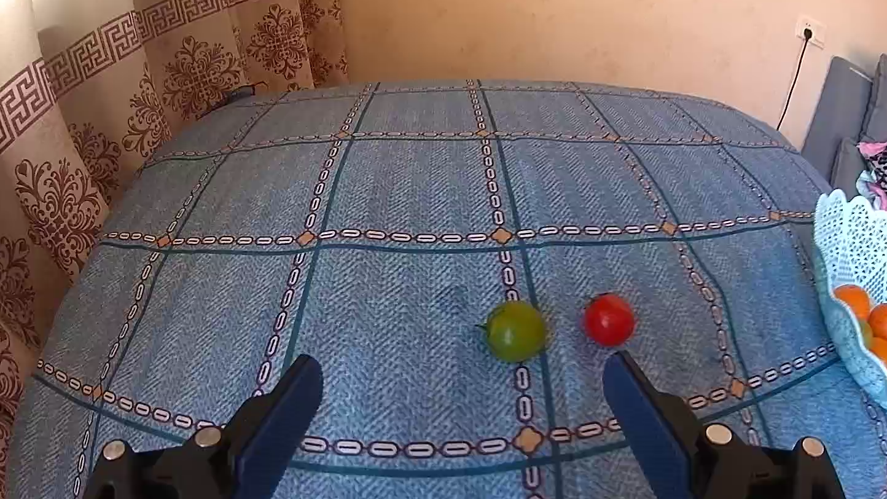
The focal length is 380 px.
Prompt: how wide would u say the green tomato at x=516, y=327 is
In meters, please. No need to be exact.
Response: Approx. 0.03 meters

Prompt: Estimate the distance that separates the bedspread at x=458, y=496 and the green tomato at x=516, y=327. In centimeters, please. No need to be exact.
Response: Approx. 8 centimeters

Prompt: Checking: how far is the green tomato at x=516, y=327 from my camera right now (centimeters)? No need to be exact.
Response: Approx. 17 centimeters

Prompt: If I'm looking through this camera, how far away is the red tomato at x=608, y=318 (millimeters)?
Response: Approx. 174 millimeters

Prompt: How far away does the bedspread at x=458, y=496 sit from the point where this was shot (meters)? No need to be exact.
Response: Approx. 0.13 meters

